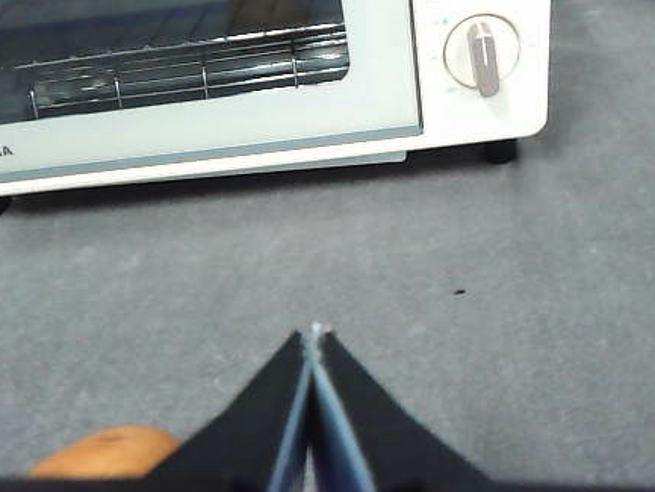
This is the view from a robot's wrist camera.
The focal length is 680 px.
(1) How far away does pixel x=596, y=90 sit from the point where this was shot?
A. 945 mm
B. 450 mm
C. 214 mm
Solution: B. 450 mm
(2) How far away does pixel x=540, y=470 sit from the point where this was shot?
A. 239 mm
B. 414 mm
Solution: A. 239 mm
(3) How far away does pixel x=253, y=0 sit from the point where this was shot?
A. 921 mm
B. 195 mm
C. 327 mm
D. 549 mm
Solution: C. 327 mm
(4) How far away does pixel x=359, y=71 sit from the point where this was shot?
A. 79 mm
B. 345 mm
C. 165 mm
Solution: B. 345 mm
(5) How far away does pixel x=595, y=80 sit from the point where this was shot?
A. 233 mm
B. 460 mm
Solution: B. 460 mm
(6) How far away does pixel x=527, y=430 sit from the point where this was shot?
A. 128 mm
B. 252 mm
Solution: B. 252 mm
